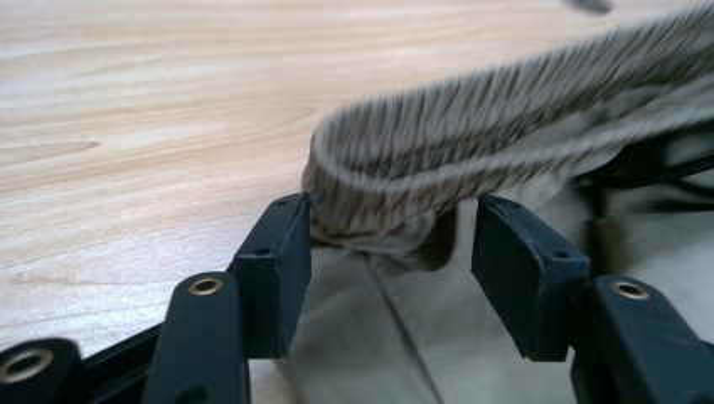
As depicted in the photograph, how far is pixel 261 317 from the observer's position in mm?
72

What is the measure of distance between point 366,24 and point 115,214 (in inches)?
7.43

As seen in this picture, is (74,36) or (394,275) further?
(74,36)

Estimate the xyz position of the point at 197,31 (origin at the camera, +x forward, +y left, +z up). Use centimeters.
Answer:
(21.1, 9.3, 10.0)

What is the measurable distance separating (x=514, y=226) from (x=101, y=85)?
0.644 feet

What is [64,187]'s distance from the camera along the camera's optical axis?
14.4 centimetres

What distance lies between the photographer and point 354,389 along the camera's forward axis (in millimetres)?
106

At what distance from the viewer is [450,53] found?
24.0 centimetres

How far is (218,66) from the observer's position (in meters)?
0.197

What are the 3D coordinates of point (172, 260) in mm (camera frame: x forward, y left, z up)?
(136, 69, -22)

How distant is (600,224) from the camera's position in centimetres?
17.4

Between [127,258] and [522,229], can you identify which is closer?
[522,229]

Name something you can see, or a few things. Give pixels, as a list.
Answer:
- gathered band [396, 180]

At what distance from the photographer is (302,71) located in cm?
20.6

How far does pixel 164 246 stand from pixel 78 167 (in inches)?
2.13

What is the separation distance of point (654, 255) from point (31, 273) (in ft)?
0.833

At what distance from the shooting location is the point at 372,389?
10.7 cm

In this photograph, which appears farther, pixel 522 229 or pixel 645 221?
pixel 645 221
